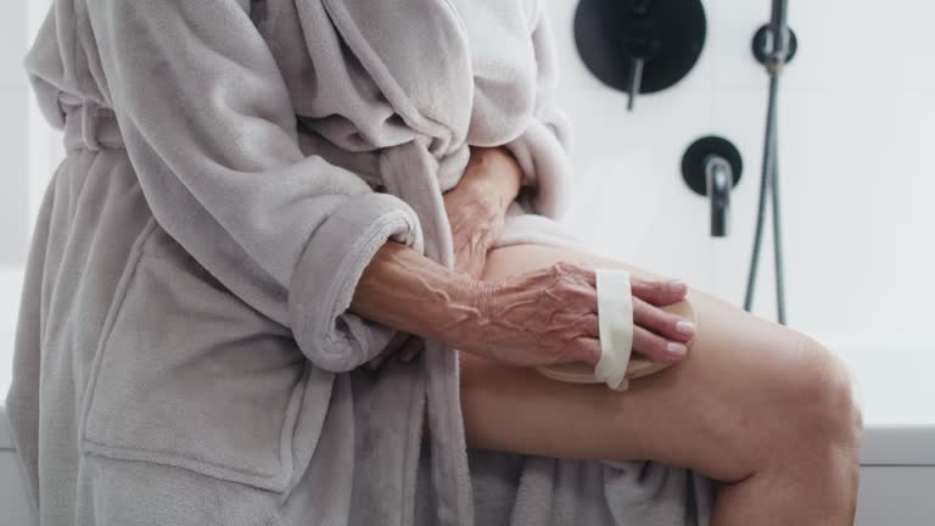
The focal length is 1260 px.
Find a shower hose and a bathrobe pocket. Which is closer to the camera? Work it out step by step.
Shower hose: at (761, 213), depth ≈ 153.3 cm
Bathrobe pocket: at (199, 378), depth ≈ 92.8 cm
Compare the depths: 92.8 < 153.3
Closer to the camera: bathrobe pocket
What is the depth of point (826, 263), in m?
1.653
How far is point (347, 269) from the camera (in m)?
0.904
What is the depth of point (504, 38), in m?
1.052
